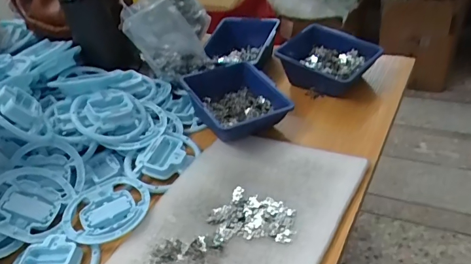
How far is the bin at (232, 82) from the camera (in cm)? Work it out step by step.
Edges: (195, 114), (276, 86)
True size ≈ 12.7 cm
Apparent size = √((276 − 195)² + (114 − 86)²) = 86 px
Focal length ≈ 420 px
Distance from the camera = focal length × true size / apparent size = 420 × 12.7 / 86 = 62.0 cm
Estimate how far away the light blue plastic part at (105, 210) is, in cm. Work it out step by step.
Edges: (64, 233), (148, 191)
True size ≈ 11.6 cm
Apparent size = √((148 − 64)² + (233 − 191)²) = 94 px
Distance from the camera = focal length × true size / apparent size = 420 × 11.6 / 94 = 51.8 cm
